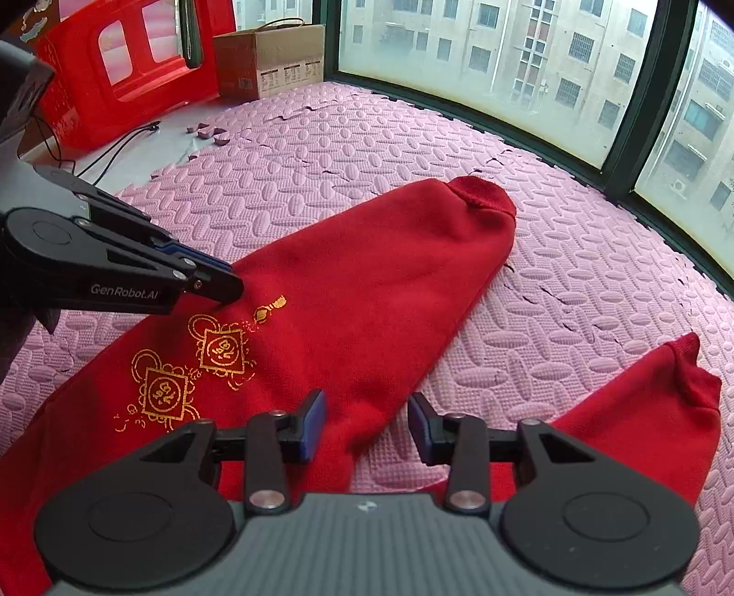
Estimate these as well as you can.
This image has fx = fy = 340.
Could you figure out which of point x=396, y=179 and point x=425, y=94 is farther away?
Point x=425, y=94

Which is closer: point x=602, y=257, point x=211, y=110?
Point x=602, y=257

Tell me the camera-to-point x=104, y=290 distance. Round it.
10cm

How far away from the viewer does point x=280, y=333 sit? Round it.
19cm

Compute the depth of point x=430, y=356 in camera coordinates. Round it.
18cm

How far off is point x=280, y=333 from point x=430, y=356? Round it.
8cm

